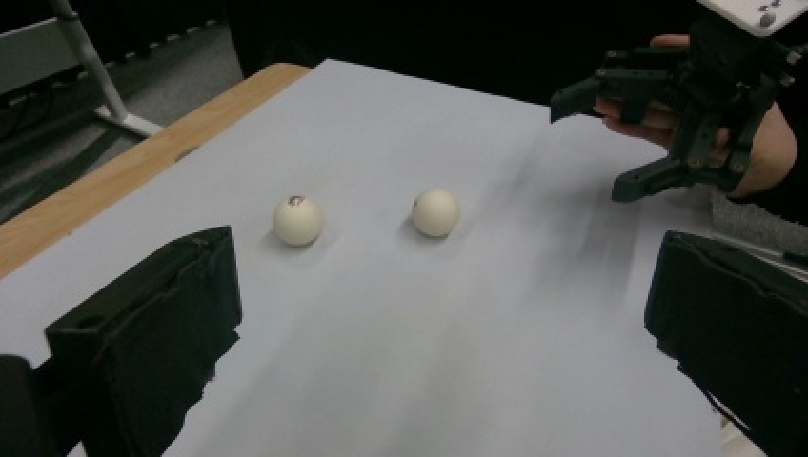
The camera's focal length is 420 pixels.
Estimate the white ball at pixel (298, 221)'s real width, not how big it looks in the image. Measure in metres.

I'd say 0.039 metres.

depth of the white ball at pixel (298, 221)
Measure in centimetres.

Depth: 32.4 centimetres.

